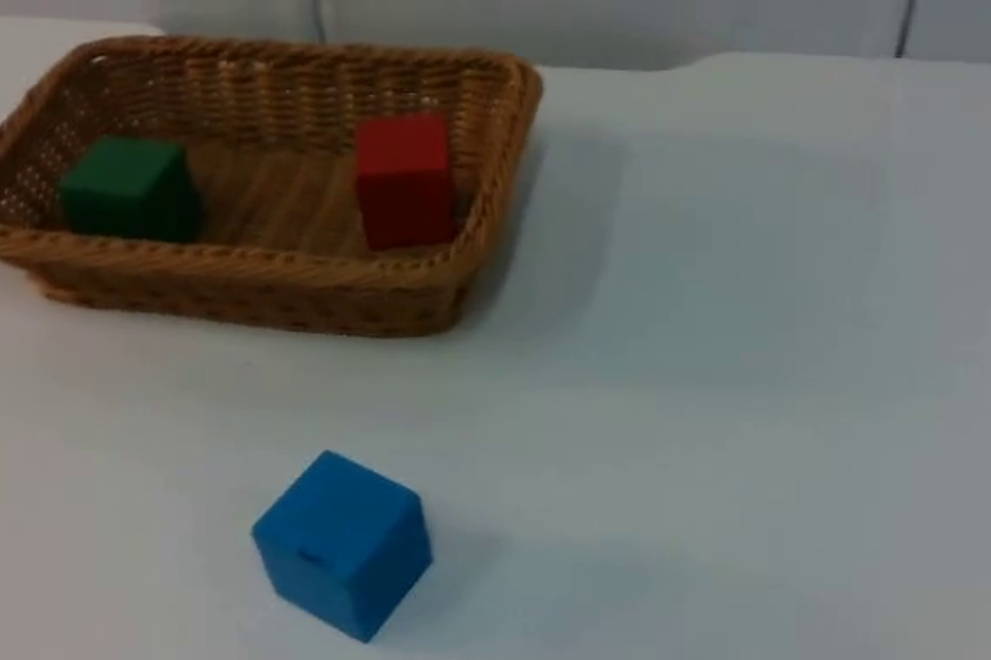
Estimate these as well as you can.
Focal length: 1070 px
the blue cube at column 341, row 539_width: 6.6 cm
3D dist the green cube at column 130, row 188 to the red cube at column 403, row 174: 14.0 cm
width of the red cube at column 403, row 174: 4.9 cm
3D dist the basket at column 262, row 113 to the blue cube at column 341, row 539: 34.1 cm
